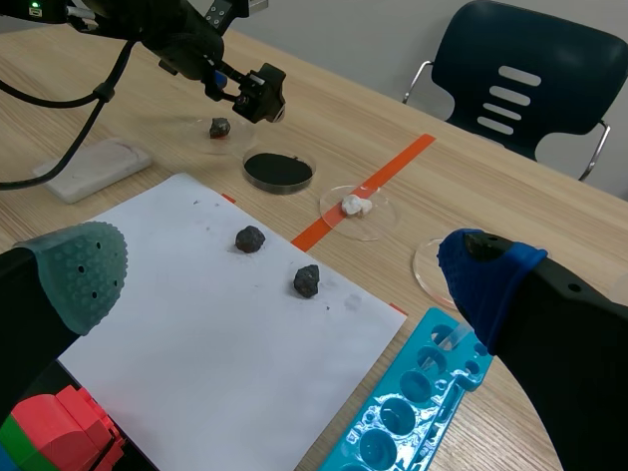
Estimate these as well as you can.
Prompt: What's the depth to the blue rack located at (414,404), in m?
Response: 0.220 meters

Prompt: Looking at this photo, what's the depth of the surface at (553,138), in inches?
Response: 46.0 inches

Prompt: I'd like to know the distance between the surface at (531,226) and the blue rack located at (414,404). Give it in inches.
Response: 13.0 inches

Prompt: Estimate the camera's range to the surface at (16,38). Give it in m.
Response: 0.663 meters

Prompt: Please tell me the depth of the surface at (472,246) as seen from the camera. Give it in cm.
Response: 9.8 centimeters

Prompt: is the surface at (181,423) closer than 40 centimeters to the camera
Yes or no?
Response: Yes

